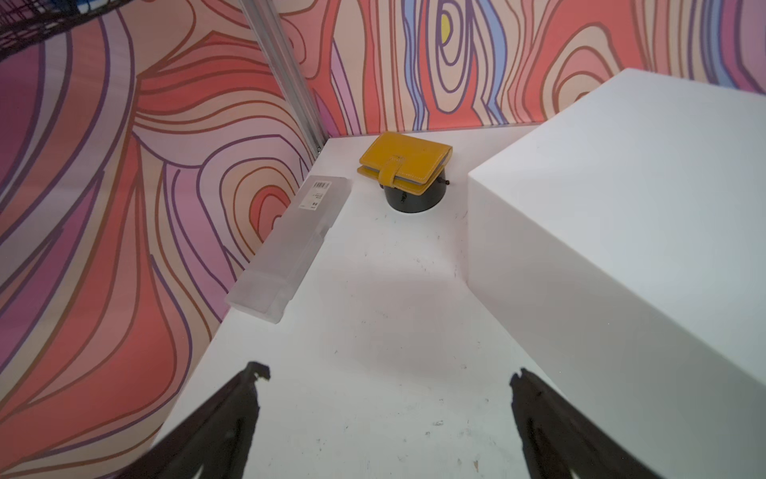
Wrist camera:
the frosted flat box at pixel (290,244)–the yellow wallet at pixel (404,164) distance (centimetres) ... 17.6
the frosted flat box at pixel (290,244) tip-to-tip length (centimetres) ... 21.1
range to the frosted flat box at pixel (290,244) (centimetres) ... 35.1
